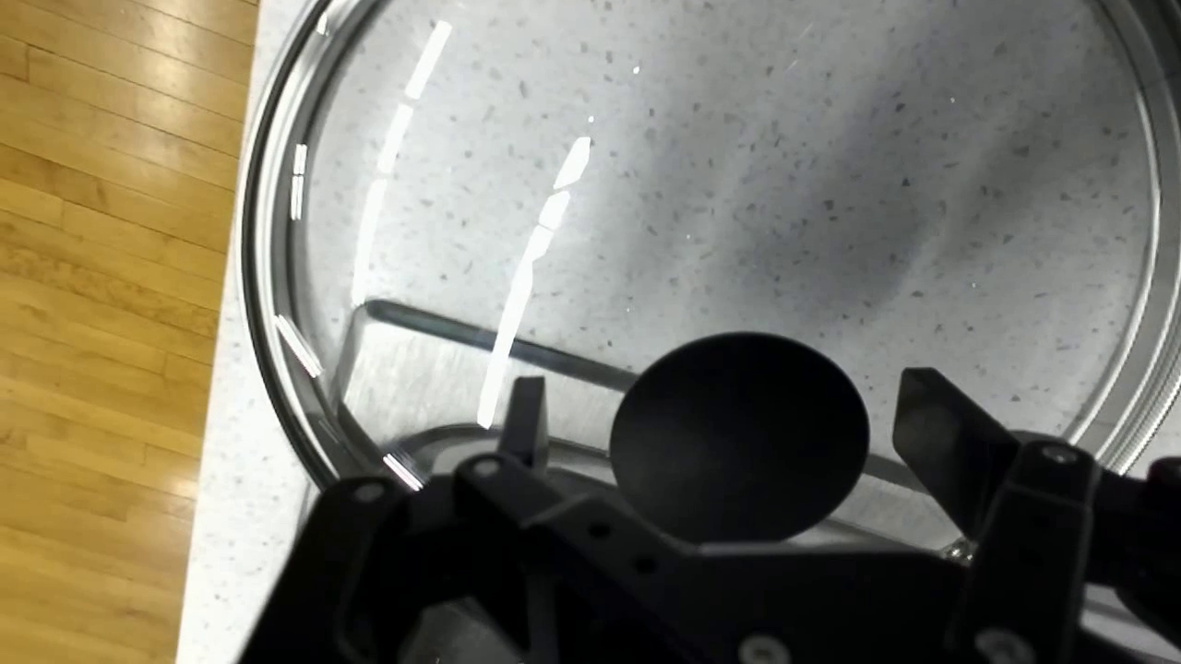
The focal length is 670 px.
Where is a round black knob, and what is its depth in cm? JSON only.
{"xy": [738, 443], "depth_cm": 15.0}
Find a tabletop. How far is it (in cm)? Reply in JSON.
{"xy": [242, 535], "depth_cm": 26.6}
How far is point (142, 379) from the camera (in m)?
1.27
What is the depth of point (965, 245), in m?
0.20
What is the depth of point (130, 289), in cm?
119.1
